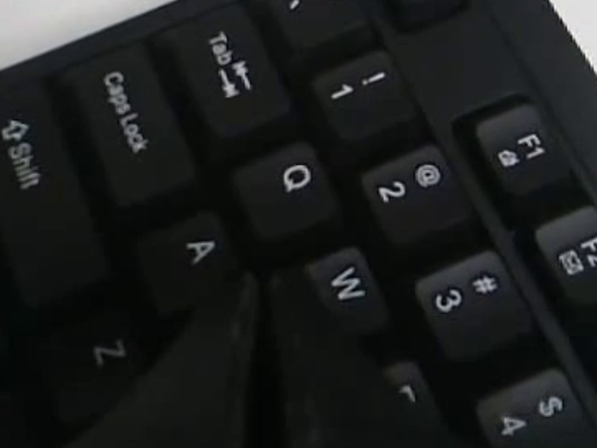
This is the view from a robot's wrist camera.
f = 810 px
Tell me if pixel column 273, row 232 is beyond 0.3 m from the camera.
No

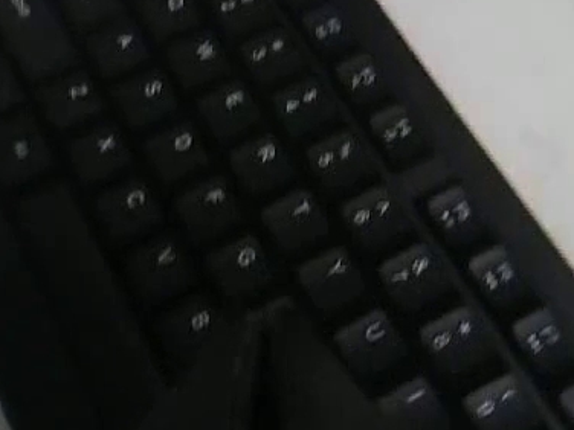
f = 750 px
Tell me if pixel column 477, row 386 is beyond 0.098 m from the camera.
Yes

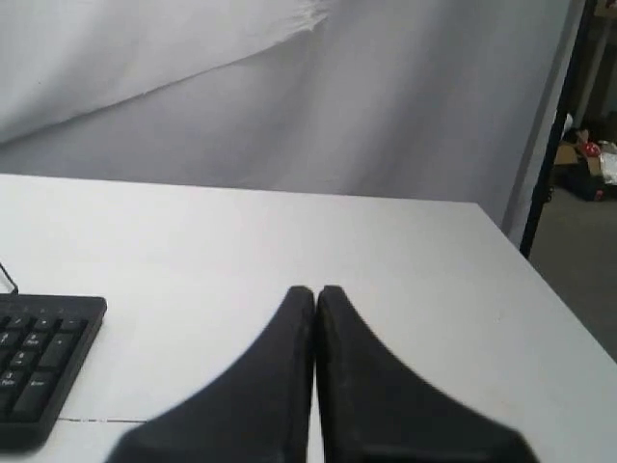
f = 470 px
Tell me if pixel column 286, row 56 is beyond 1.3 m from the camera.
No

